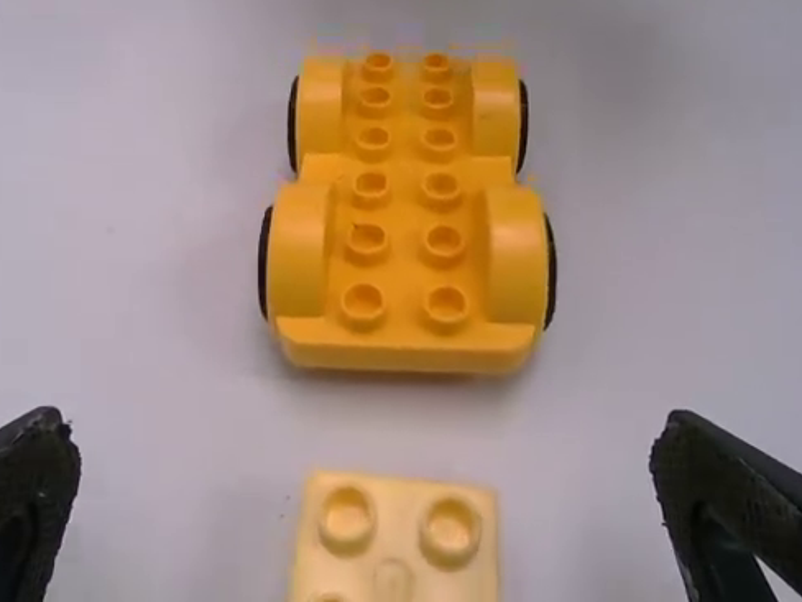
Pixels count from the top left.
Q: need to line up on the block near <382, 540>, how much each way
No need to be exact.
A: right by 3 millimetres and down by 18 millimetres
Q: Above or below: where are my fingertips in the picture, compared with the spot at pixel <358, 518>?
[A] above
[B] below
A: A
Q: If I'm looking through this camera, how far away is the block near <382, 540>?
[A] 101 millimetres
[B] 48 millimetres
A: A
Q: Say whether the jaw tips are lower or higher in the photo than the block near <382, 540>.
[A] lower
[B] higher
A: B
